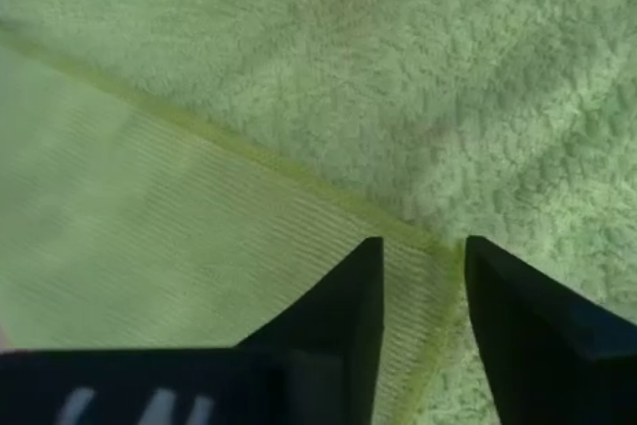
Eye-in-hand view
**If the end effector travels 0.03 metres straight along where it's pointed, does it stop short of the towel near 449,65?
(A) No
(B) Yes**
B

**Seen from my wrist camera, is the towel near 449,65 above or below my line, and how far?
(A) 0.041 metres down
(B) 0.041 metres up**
B

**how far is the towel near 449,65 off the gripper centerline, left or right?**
0.009 metres right

